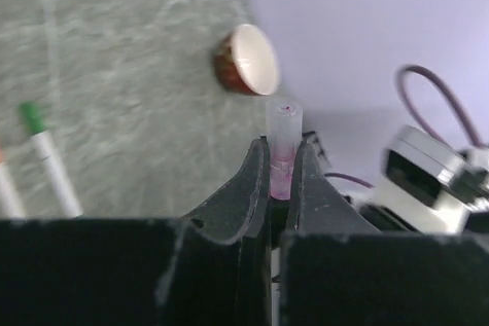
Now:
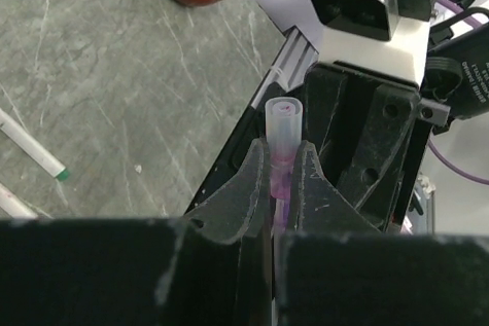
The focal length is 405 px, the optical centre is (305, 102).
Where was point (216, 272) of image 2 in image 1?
on the gripper
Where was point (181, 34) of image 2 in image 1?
[217, 114]
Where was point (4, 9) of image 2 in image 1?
[85, 57]
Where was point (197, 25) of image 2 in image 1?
[232, 109]
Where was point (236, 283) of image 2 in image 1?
on the gripper
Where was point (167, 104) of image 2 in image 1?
[185, 176]
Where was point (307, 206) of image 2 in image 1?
on the gripper
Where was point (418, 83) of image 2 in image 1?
hidden
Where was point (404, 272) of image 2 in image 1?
on the gripper
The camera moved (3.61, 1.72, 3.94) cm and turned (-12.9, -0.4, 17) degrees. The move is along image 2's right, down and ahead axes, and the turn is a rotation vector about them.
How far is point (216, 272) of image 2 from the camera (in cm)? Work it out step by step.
In image 1: it moves with the camera, so can't triangulate
Estimated depth: about 4.6 cm
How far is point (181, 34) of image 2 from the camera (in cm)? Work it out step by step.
In image 1: (217, 114)
Lens distortion: small
Without the rotation = (217, 114) rotated by (12.9, 0.4, -17) degrees = (213, 49)
Disparity in x = 213 - 181 = 32 px
Pixels from centre = 213 - 305 = -92 px
Depth = (focal length * move right - pixels from centre * move ahead) / disparity = (405 * 3.61 - (-92) * 3.94) / 32 = (1462.05 - (-362.48)) / 32 = 1824.53 / 32 = 57.0 cm
